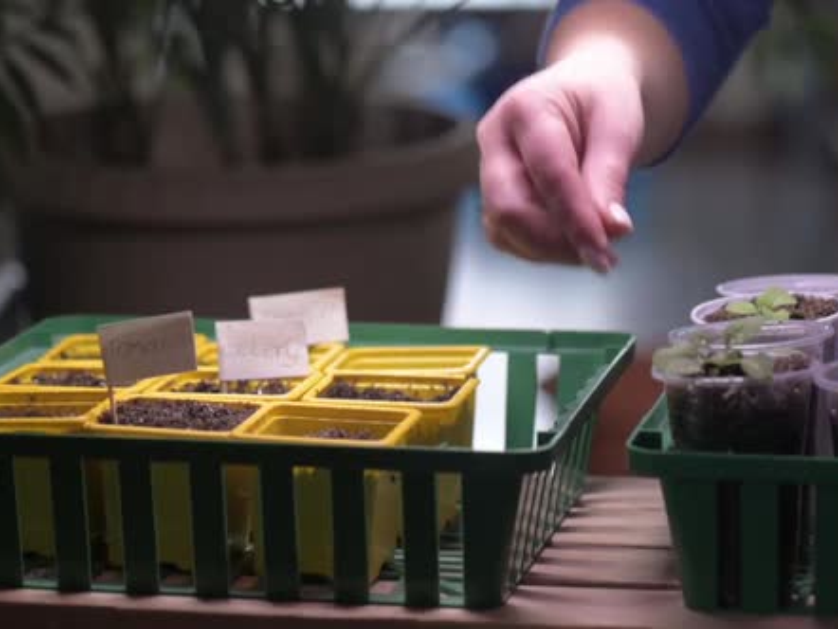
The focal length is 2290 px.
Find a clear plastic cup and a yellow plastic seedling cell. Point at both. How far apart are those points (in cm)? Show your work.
Clear plastic cup: at (749, 432), depth ≈ 91.4 cm
Yellow plastic seedling cell: at (171, 478), depth ≈ 96.6 cm
Offset in the image plane ≈ 23.8 cm
Depth offset = 96.6 - 91.4 = 5.2 cm
Distance = sqrt(offset in the image plane^2 + depth offset^2) = sqrt(23.8^2 + 5.2^2) = 24.4 cm
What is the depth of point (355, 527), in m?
0.928
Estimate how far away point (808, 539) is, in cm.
93.1
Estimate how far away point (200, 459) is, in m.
0.931
